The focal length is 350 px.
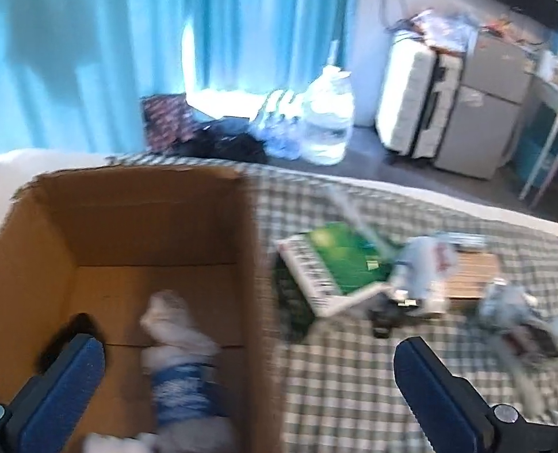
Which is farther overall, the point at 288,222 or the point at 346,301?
the point at 288,222

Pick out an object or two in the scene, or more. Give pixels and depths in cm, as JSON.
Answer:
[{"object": "cardboard box", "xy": [124, 246], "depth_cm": 36.0}, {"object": "checked cloth", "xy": [377, 448], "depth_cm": 27.5}]

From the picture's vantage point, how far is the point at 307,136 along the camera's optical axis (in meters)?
1.577

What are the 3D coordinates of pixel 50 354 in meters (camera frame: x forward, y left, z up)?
(0.274, 0.218, -0.124)

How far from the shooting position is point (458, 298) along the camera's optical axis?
379 mm

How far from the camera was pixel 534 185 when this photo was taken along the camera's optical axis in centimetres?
164.4

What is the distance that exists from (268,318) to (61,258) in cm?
26.2

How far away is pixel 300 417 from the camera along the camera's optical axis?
294mm

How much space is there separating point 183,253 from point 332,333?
0.182 m

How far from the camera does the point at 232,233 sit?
1.173 ft

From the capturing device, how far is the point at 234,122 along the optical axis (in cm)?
173.3

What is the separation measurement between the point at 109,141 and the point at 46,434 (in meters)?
1.275

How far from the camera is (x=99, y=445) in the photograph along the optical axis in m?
0.222

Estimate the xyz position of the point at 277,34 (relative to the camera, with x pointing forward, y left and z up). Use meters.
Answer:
(1.775, -0.011, 1.075)

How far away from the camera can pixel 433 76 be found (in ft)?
4.631

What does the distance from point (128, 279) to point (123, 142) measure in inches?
40.72

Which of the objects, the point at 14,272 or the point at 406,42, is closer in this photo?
the point at 14,272
